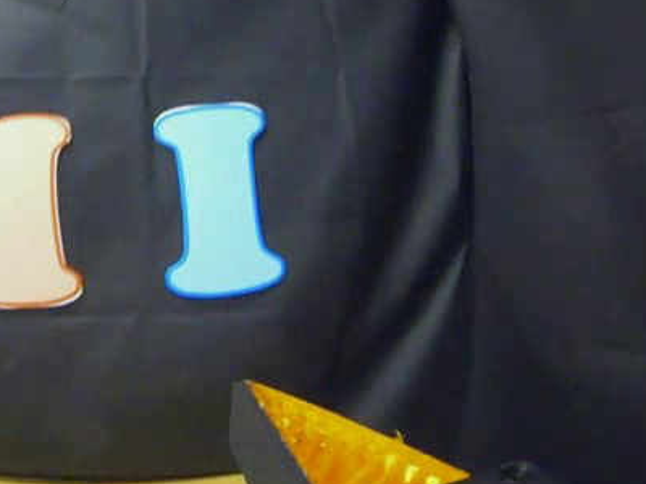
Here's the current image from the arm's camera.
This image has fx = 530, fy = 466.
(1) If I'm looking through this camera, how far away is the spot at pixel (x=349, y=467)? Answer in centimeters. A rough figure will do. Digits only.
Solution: 11
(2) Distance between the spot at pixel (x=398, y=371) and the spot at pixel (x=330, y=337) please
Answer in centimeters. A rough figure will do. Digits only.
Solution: 15
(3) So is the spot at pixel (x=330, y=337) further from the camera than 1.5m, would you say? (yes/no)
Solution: no
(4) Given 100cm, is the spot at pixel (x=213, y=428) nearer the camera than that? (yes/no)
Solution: yes
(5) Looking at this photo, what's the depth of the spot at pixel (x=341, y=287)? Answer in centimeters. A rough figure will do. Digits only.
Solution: 76
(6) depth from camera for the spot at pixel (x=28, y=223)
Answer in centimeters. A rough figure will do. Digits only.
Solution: 60
